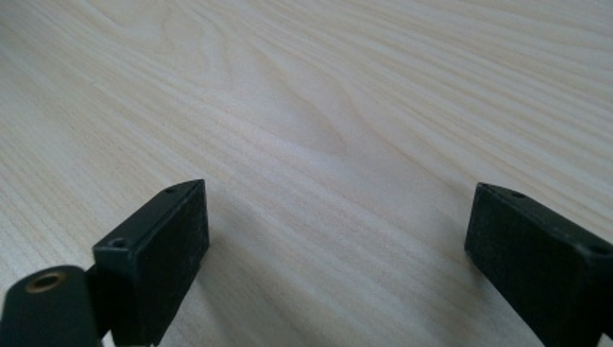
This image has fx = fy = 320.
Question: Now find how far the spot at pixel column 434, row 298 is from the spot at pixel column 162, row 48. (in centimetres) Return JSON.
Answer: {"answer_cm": 15.1}

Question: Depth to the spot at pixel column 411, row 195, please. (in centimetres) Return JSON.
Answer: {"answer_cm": 10.9}

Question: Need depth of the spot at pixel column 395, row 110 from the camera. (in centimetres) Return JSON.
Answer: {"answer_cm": 12.7}

